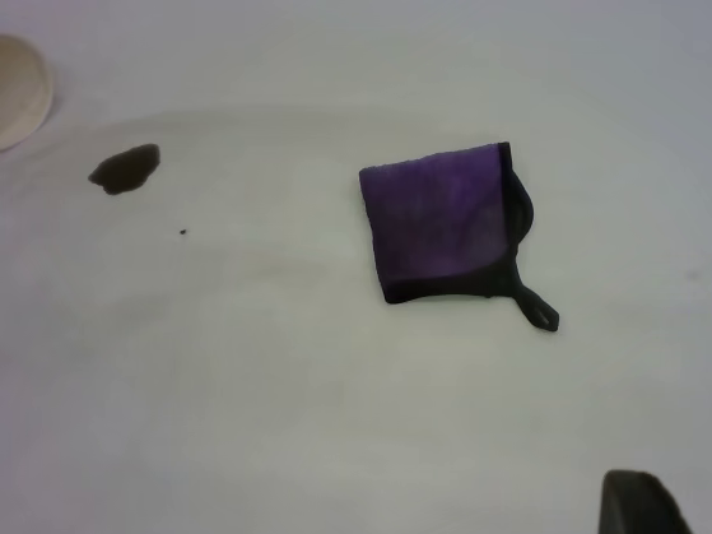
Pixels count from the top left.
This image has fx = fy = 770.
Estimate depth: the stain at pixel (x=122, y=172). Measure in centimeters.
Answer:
59.6 cm
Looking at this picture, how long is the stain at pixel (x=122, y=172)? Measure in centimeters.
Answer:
5.1 cm
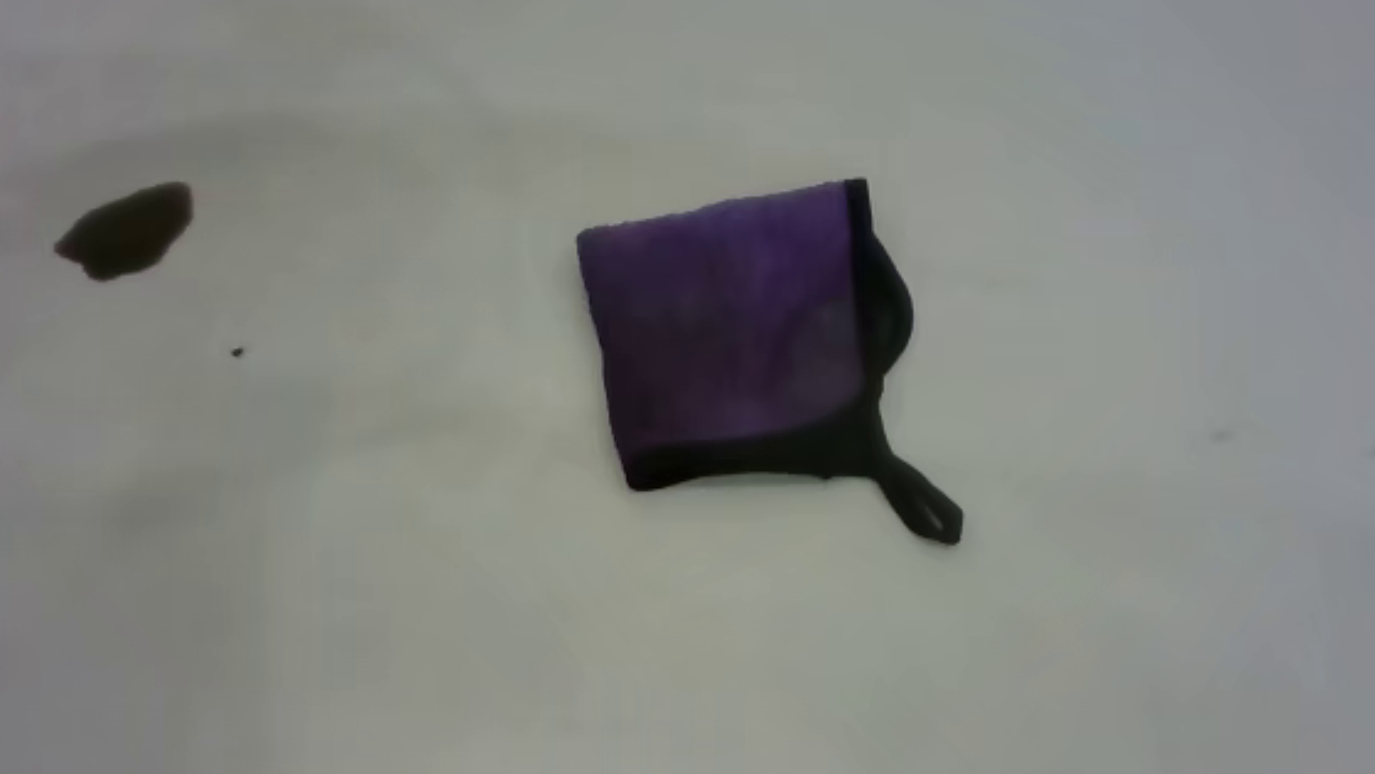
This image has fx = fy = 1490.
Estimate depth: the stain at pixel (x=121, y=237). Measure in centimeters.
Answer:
59.6 cm
